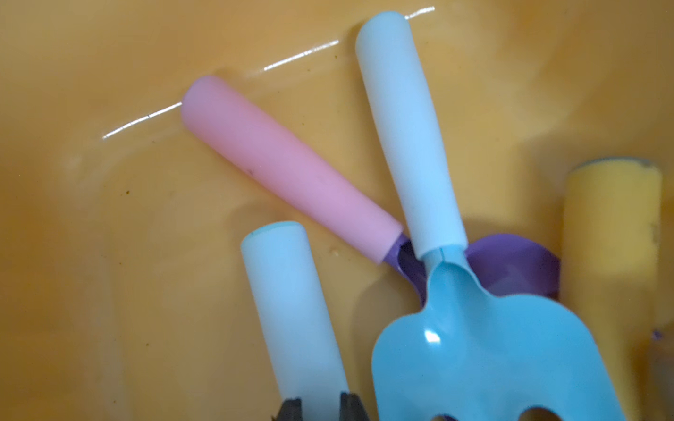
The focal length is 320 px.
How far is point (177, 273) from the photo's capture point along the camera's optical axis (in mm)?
125

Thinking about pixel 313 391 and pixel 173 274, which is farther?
pixel 173 274

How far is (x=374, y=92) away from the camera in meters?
0.126

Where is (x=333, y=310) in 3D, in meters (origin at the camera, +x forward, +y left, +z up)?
(0.120, 0.002, -0.036)

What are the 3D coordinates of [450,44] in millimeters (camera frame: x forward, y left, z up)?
(148, -50, 69)

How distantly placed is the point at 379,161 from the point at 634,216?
0.274 feet

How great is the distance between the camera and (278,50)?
5.54 inches

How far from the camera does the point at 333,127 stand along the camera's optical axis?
0.139 metres

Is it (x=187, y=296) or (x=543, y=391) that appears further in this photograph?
(x=187, y=296)

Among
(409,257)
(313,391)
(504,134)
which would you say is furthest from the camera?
(504,134)

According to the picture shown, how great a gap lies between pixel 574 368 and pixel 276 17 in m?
0.150

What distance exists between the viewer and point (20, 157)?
0.378ft

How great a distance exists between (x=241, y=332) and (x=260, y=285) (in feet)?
0.113

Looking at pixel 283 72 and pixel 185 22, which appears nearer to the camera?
pixel 185 22

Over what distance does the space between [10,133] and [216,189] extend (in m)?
0.073

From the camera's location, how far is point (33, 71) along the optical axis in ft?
0.354

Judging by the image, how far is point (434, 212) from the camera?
0.357ft

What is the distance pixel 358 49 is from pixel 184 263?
0.358 feet

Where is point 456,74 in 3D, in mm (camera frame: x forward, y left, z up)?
(145, -52, 55)

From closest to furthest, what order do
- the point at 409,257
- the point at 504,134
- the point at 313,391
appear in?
the point at 313,391 → the point at 409,257 → the point at 504,134

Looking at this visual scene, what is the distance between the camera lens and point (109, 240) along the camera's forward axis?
12.8 centimetres

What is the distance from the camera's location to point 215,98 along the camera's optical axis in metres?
0.125

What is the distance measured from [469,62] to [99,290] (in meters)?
0.180
